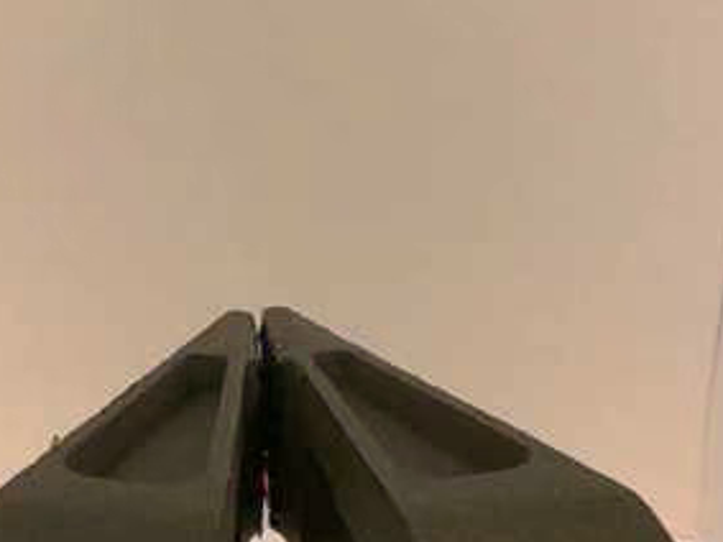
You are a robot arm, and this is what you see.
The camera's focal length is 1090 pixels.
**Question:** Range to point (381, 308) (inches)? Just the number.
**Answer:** 21.6

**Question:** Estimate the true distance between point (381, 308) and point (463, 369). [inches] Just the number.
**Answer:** 2.2

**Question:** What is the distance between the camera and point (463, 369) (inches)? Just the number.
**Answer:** 22.4

